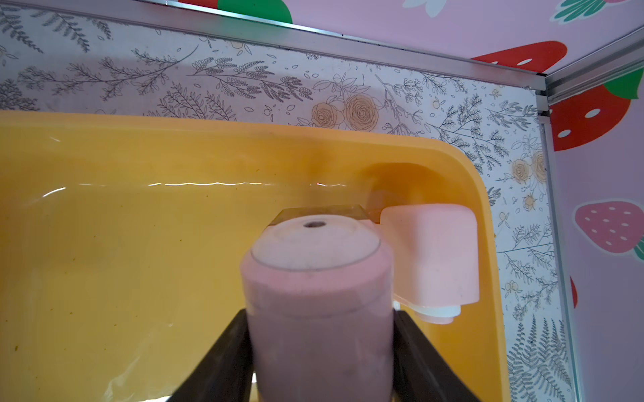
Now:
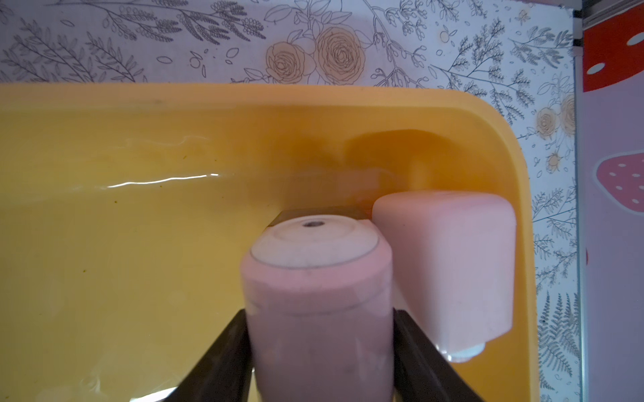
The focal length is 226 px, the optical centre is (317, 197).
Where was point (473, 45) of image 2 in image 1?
[458, 111]
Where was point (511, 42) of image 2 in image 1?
[487, 110]
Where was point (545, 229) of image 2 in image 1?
[526, 257]
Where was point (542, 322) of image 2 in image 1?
[530, 342]
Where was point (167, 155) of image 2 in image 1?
[247, 167]
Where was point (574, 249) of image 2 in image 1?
[555, 279]
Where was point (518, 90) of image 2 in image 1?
[495, 145]
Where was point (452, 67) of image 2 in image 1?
[442, 125]
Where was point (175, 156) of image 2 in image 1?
[251, 168]
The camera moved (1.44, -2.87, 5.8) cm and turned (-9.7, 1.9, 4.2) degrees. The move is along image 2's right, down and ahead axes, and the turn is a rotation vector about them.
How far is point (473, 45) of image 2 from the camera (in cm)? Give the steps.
In image 1: (458, 111)
Lens distortion: small, but non-square pixels can throw off triangulation
Depth ~ 19.8 cm
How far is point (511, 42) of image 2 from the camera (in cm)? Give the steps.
In image 1: (487, 110)
Lens distortion: small, but non-square pixels can throw off triangulation
Depth ~ 21.0 cm
